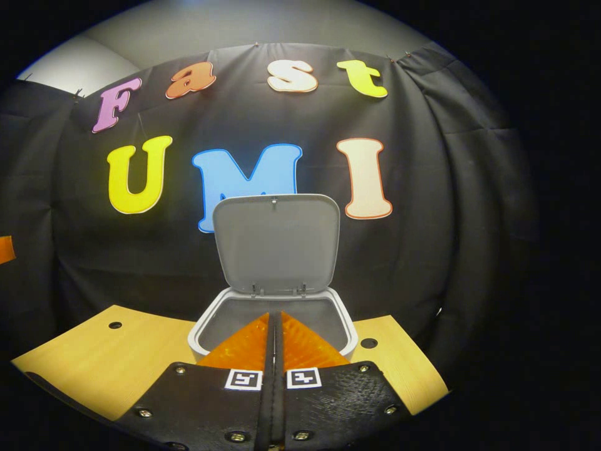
Judging by the image, how wide do you think the lid is? No need to be exact.

around 21 cm

